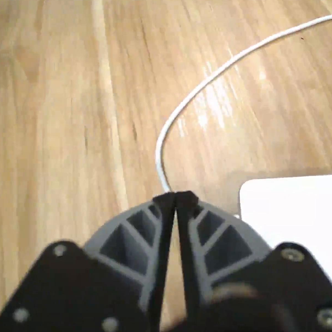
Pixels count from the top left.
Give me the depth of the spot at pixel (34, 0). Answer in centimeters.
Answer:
approximately 27.6 cm
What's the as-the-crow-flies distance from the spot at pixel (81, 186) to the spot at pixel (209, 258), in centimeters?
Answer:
approximately 13.3 cm
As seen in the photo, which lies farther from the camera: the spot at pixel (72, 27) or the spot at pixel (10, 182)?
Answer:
the spot at pixel (72, 27)
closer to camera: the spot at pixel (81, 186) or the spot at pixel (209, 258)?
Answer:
the spot at pixel (209, 258)
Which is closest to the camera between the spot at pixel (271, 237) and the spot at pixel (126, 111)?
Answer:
the spot at pixel (271, 237)
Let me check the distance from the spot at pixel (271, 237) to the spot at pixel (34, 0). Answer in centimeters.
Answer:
approximately 34.0 cm
